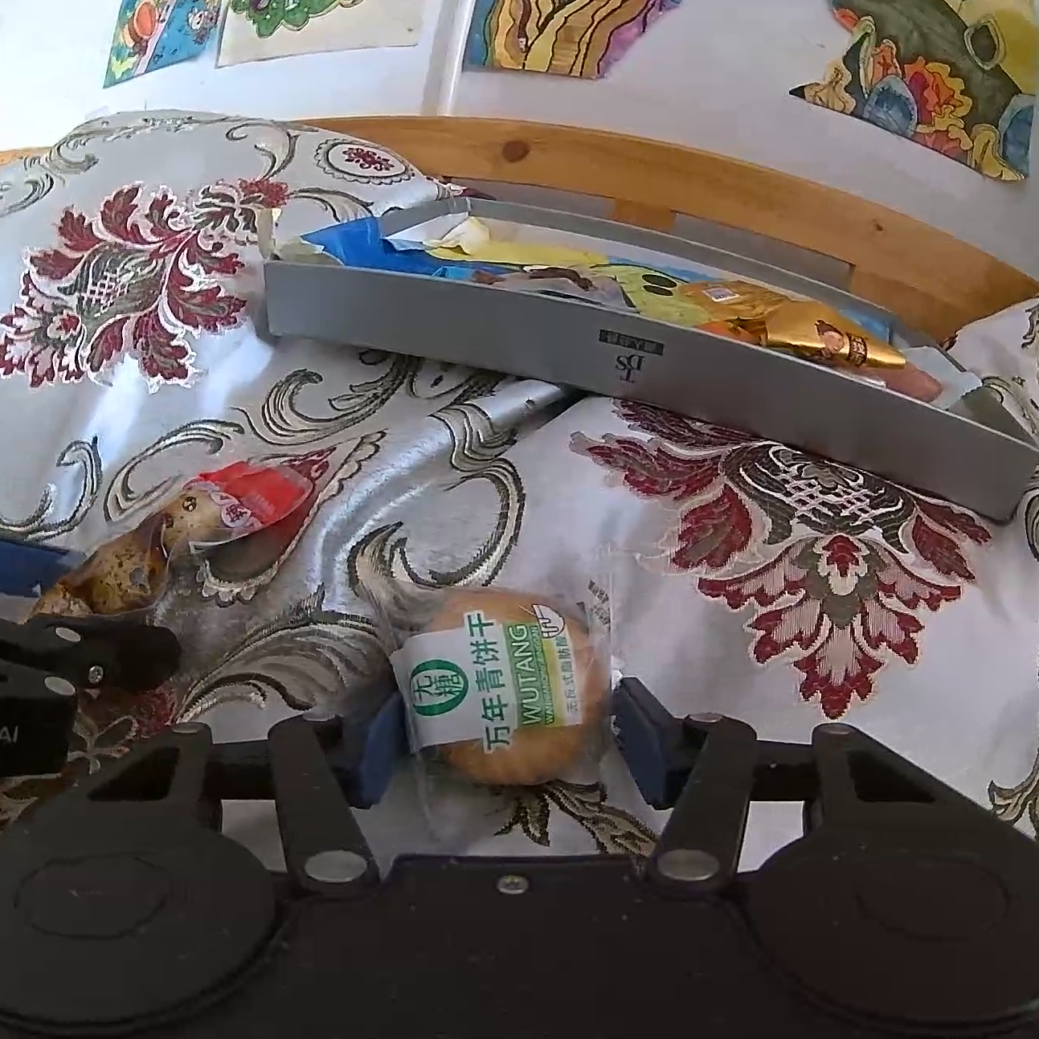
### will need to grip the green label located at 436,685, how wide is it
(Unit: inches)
Maybe 0.5 inches.

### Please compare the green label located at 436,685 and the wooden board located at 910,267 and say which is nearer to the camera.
The green label.

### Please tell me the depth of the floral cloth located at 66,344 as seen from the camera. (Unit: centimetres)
Estimated at 21.4 centimetres.

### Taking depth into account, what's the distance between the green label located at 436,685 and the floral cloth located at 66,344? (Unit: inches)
Straight line: 9.7 inches.

